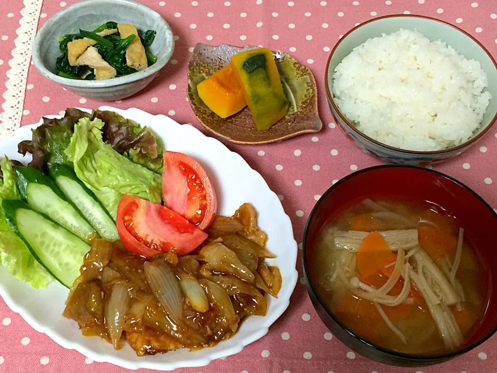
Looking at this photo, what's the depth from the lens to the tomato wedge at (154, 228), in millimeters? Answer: 478
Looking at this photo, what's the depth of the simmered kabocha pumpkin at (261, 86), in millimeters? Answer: 549
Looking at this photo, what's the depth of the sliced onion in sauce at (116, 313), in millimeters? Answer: 441
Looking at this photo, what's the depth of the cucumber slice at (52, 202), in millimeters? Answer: 482
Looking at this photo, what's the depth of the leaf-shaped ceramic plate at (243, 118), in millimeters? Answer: 569
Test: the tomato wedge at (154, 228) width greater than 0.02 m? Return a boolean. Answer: true
